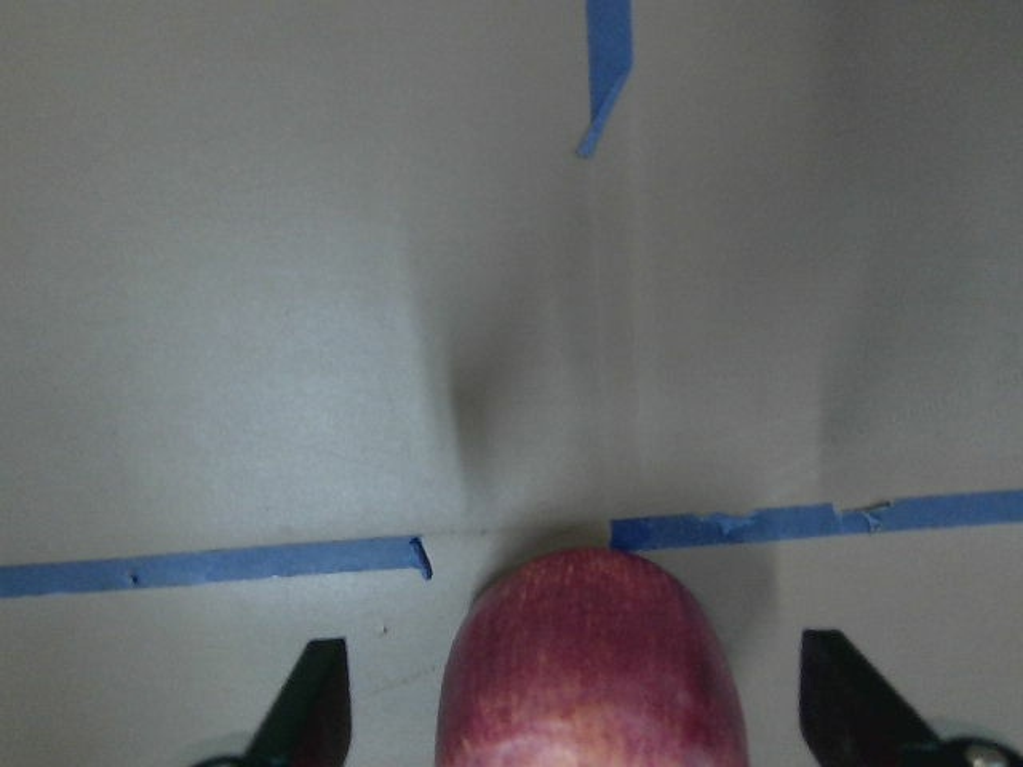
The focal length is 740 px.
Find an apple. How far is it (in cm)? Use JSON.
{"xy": [587, 662], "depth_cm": 15.1}
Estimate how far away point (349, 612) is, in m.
0.207
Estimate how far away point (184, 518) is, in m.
0.199
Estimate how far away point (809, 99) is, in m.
0.168
